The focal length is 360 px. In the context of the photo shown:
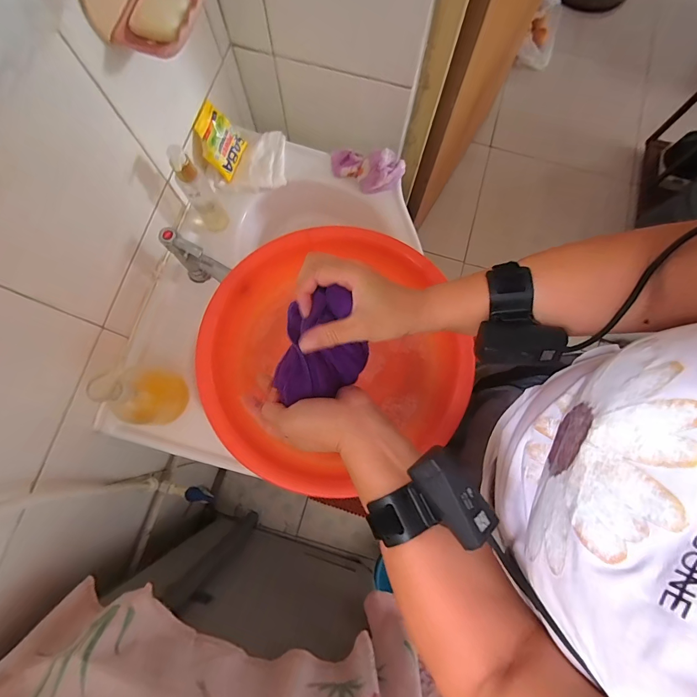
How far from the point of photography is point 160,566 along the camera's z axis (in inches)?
30.91

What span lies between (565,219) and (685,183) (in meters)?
0.473

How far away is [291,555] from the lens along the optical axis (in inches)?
39.16

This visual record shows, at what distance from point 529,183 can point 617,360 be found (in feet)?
5.526

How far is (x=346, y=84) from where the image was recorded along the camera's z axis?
645 millimetres

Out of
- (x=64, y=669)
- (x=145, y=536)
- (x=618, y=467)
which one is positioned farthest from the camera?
(x=145, y=536)

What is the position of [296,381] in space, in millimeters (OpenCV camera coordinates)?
(-48, 31, 336)

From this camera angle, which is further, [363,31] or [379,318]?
[363,31]

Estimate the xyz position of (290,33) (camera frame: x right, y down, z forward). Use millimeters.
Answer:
(-95, -515, 589)

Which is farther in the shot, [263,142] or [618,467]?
[263,142]

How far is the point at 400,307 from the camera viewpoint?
32.5 cm

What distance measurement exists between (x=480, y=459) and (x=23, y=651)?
23.11 inches

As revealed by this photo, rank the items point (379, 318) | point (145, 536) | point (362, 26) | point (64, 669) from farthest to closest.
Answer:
point (145, 536) > point (362, 26) > point (64, 669) > point (379, 318)

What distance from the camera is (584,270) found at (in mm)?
300

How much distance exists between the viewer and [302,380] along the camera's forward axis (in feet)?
1.091

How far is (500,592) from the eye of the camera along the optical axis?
262 mm

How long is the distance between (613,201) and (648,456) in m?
1.847

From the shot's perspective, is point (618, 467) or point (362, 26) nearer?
point (618, 467)

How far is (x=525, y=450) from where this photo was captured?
0.325 meters

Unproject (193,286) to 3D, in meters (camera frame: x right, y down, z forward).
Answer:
(-0.281, -0.112, 0.649)

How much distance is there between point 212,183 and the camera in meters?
0.659

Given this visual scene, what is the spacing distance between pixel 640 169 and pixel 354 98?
4.594 ft

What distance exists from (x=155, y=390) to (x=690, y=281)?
0.607 metres
